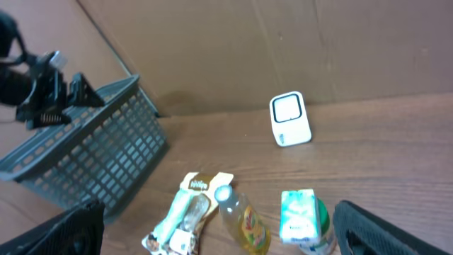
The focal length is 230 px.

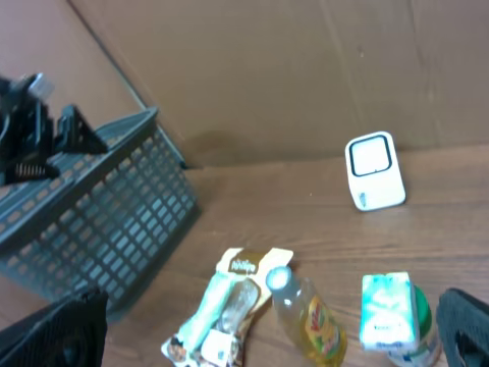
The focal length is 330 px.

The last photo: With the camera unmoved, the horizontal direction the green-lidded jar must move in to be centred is left.
